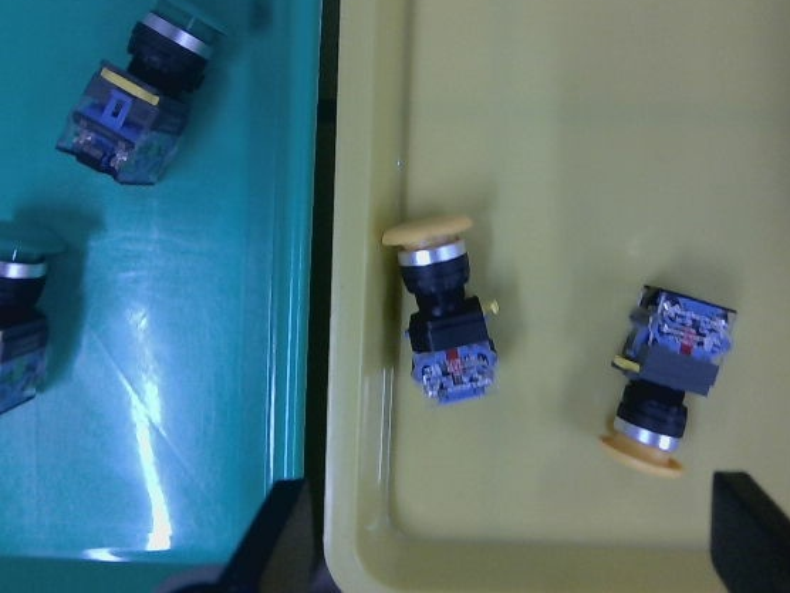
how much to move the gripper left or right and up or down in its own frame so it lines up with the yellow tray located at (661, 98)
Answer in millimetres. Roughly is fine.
Right by 79 millimeters, then up by 110 millimeters
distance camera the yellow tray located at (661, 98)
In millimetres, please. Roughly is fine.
295 millimeters
